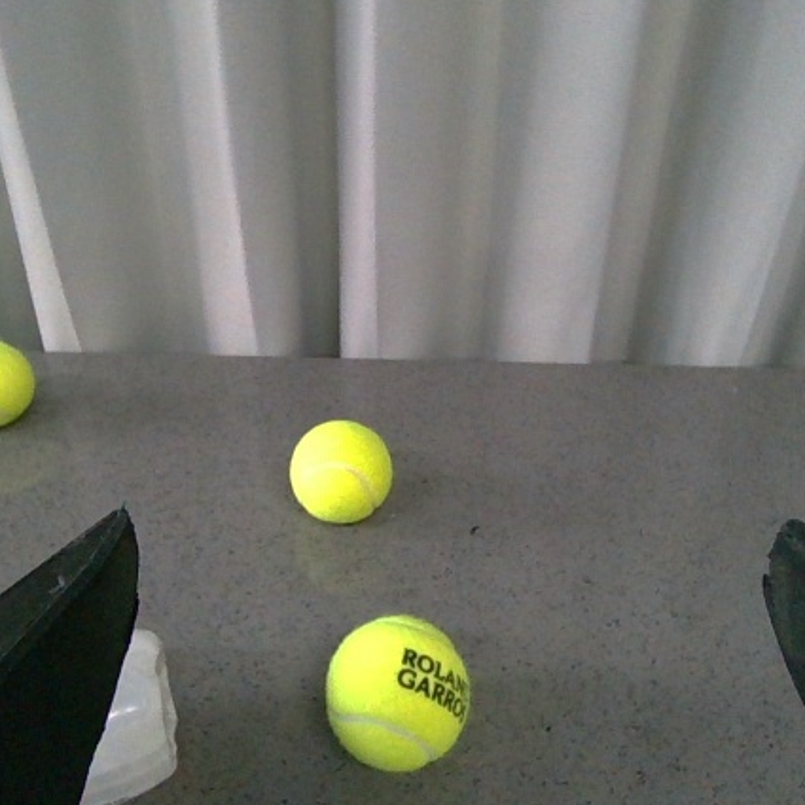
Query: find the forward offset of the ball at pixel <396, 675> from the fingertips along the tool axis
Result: 14.6 cm.
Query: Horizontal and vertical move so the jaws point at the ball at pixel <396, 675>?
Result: Left 0.0 cm / down 21.7 cm.
